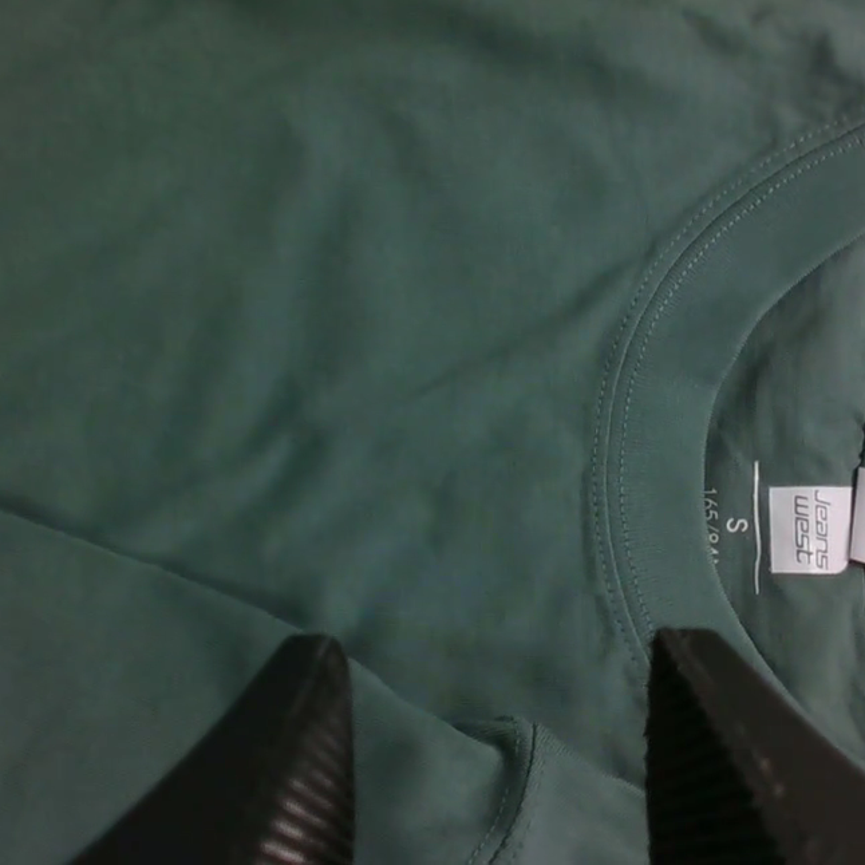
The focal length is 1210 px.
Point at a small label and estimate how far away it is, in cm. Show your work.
Location: (805, 508)
Edge pixels: (809, 486), (809, 573)
Span in the image = 573 - 486 = 87 px
Actual span ≈ 2.0 cm
Distance = focal length × actual span / span in the image = 1210 × 2.0 / 87 = 27.8 cm
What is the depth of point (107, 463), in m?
0.271
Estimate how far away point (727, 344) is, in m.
0.288
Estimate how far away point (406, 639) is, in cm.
27.3
